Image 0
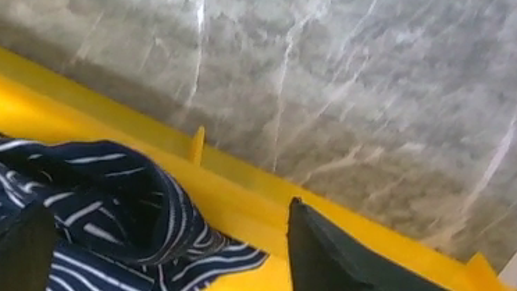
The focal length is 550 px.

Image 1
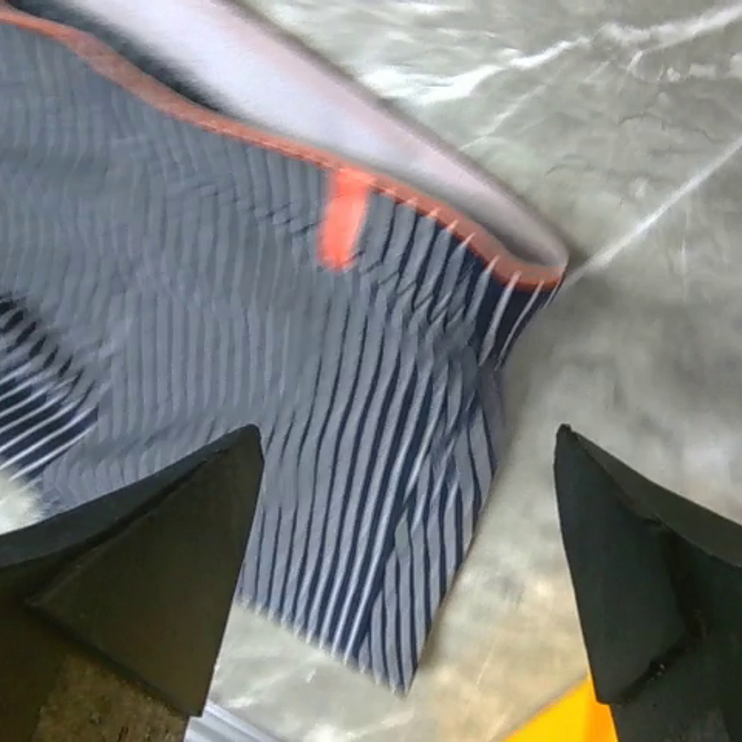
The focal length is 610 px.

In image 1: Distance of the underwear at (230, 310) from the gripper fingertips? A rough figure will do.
The underwear at (230, 310) lies roughly 100 millimetres from the fingertips.
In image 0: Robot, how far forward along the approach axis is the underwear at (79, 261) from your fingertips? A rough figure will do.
Along where the gripper points, the separation between its tips and the underwear at (79, 261) is 11 millimetres.
